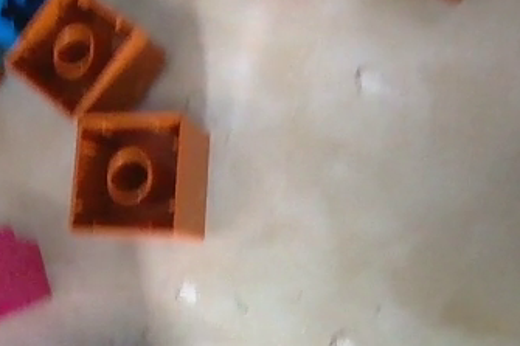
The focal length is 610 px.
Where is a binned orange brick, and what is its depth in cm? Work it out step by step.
Location: (81, 55)
Edge pixels: (34, 19), (141, 100)
Size in the image = sqrt((141 - 34)^2 + (100 - 19)^2) = 134 px
Physical size ≈ 3.8 cm
Depth = focal length * physical size / size in the image = 610 * 3.8 / 134 = 17.3 cm
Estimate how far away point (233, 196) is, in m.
0.17
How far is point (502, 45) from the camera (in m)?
0.16
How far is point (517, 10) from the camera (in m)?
0.16
